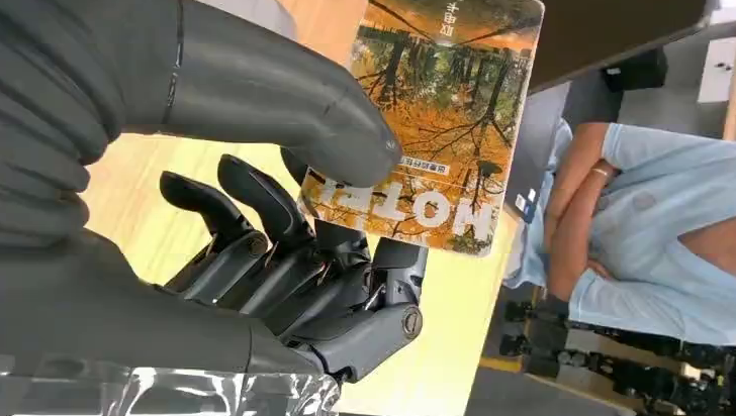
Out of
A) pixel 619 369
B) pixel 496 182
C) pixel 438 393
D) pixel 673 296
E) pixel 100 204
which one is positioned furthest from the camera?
pixel 619 369

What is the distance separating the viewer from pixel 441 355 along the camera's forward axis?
501 mm

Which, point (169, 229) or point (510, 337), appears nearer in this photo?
point (169, 229)

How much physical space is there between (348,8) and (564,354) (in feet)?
6.695

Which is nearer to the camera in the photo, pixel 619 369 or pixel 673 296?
pixel 673 296

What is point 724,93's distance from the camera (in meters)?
2.381

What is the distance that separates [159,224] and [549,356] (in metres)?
2.145

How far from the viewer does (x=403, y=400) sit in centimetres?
45.4

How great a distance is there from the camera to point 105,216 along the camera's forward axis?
0.807ft

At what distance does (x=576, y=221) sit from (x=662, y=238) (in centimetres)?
17.9

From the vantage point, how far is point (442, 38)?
132mm

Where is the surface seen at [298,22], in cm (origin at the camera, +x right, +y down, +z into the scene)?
(-5.1, -13.6, 32.8)

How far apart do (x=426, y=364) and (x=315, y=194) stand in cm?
40.3

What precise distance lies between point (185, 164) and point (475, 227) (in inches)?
8.41

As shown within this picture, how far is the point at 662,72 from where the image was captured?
9.679ft

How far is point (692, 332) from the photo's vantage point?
79.3 cm

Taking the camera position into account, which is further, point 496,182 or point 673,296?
point 673,296

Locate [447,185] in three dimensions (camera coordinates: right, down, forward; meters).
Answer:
(0.022, -0.006, 0.122)

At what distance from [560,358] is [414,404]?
180.6 centimetres

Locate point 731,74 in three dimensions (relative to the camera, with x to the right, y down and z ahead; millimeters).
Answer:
(2048, -757, 2381)

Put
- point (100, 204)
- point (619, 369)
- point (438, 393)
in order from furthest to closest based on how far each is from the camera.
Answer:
point (619, 369) > point (438, 393) > point (100, 204)

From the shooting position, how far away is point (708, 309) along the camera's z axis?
0.782m

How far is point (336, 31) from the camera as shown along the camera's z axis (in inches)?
13.88
